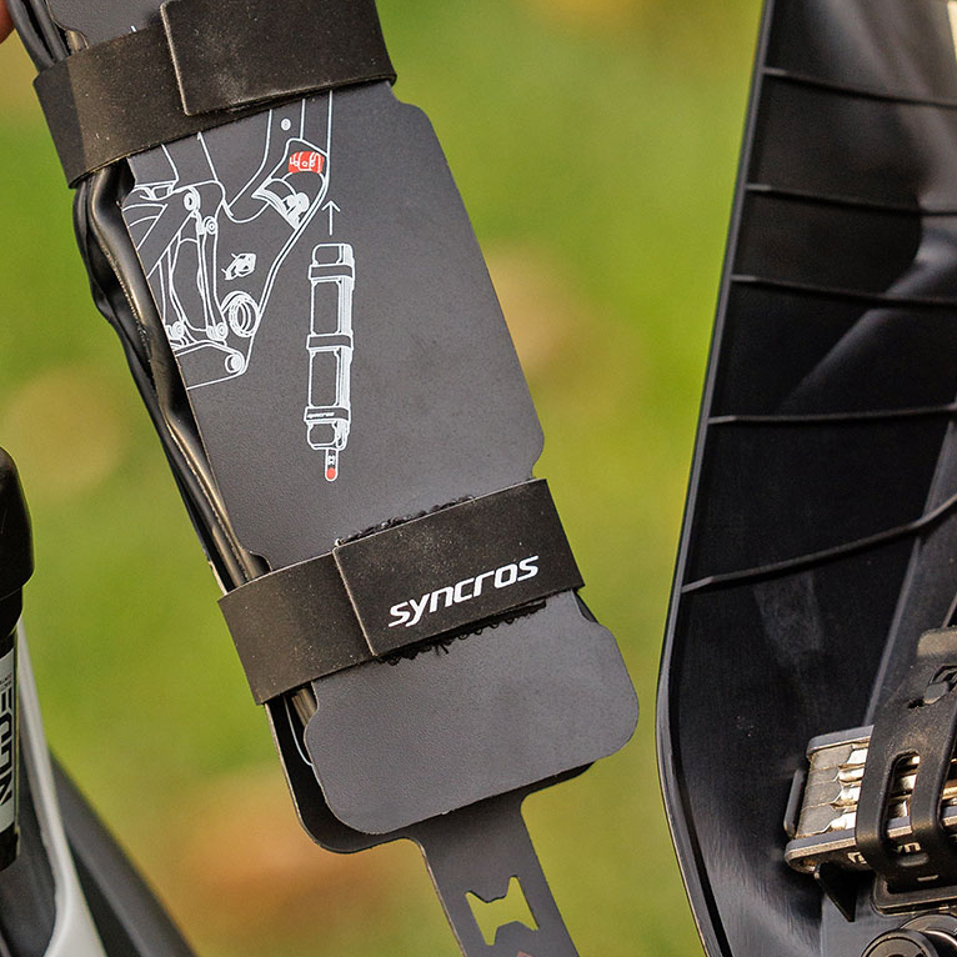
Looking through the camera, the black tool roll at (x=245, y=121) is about 72.7cm away.
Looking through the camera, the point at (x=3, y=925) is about 73.2cm away.
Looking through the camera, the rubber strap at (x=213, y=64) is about 72.3cm away.
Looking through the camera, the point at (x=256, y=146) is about 72.5cm away.
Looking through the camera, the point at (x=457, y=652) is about 71.4cm away.
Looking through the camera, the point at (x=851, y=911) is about 71.7cm away.
